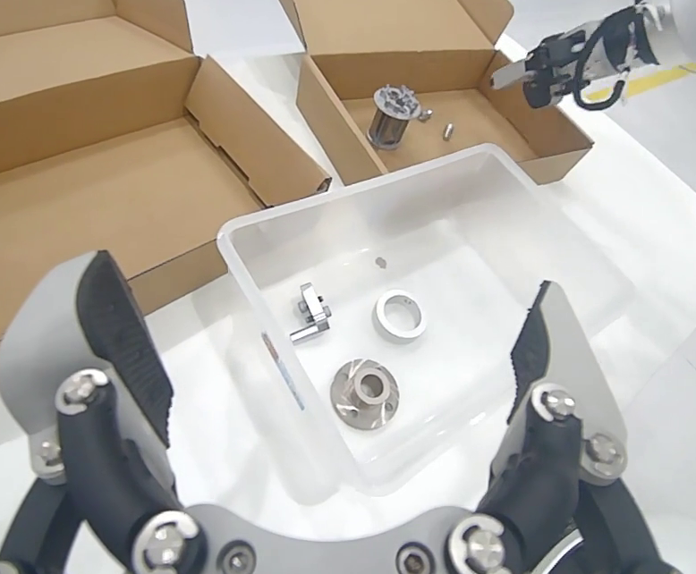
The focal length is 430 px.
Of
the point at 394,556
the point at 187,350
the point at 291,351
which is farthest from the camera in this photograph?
the point at 187,350

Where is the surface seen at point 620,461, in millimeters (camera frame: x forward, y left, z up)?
(84, -51, -33)

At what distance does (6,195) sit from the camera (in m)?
0.363

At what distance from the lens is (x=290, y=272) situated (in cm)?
39.2

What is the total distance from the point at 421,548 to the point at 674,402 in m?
1.454

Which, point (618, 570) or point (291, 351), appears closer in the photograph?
point (618, 570)

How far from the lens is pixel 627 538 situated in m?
0.078

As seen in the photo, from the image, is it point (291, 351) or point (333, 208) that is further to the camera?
point (333, 208)

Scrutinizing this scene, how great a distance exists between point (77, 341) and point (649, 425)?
54.47 inches

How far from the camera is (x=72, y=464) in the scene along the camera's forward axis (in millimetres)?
72

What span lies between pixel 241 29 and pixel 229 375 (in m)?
1.527

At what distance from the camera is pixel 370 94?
1.921 ft

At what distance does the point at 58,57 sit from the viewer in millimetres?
404

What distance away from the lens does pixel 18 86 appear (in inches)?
14.03

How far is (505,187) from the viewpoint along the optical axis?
1.406 feet

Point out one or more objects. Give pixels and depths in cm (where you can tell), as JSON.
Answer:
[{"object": "flanged hub", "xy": [368, 392], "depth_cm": 35.6}, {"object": "bracket", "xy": [311, 316], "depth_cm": 36.9}, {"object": "clear tray", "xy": [231, 236]}, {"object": "ring", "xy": [401, 316]}]

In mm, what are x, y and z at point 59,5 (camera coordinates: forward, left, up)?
(452, 344, 336)

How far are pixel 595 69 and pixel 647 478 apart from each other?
1042mm
